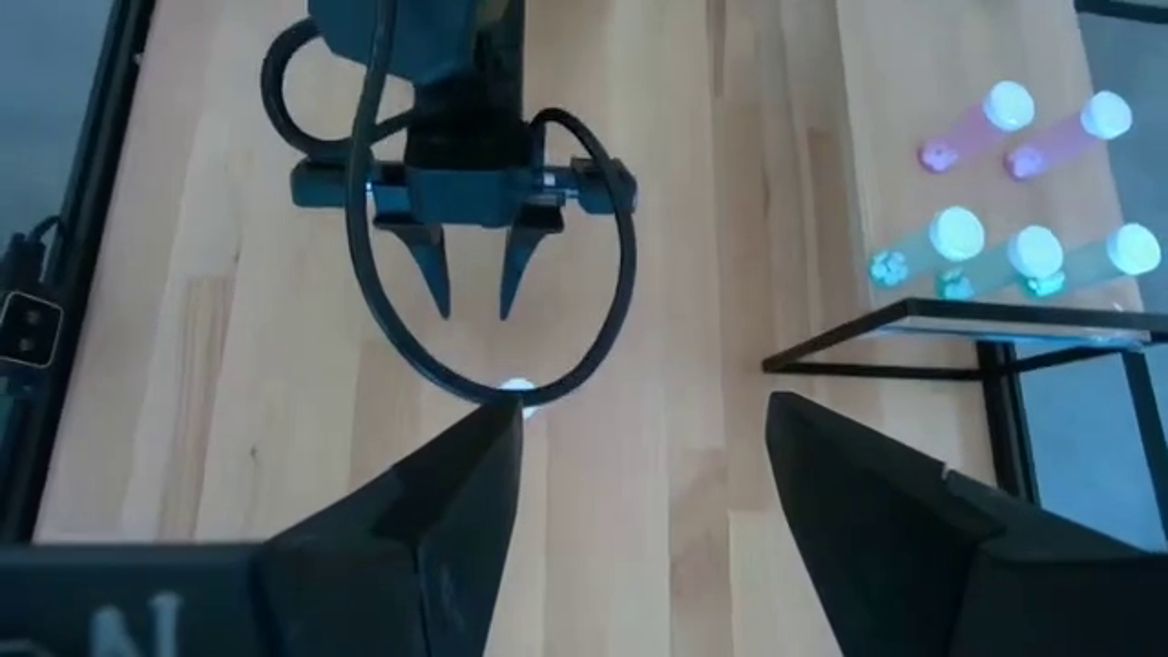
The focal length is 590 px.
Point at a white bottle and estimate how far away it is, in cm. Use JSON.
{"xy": [942, 245], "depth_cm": 30.0}
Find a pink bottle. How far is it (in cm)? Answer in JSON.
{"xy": [1092, 126], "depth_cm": 34.0}
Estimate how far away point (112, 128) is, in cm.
44.9
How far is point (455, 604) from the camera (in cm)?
7.4
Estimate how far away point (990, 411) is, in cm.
51.2
